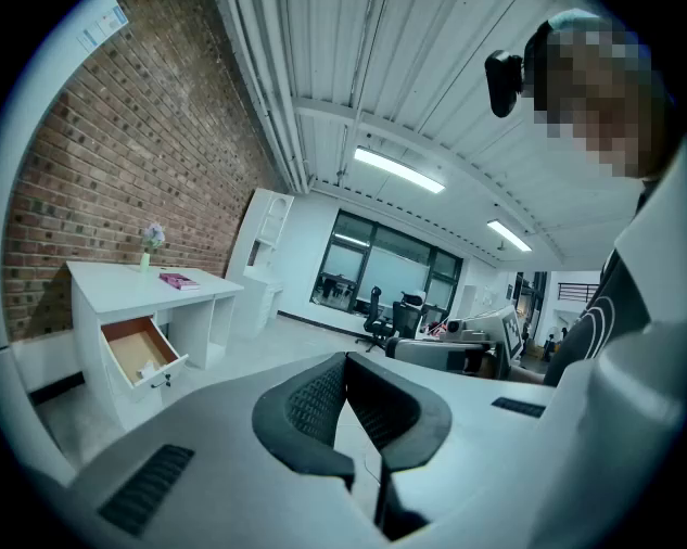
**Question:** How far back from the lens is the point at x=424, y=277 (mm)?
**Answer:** 4059mm.

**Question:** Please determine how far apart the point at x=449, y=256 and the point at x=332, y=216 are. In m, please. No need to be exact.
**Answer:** 3.36m.

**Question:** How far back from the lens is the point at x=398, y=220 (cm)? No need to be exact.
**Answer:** 364cm.

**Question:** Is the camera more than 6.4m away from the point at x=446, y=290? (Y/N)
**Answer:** N.

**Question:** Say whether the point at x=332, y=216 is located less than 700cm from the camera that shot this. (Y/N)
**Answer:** Y.

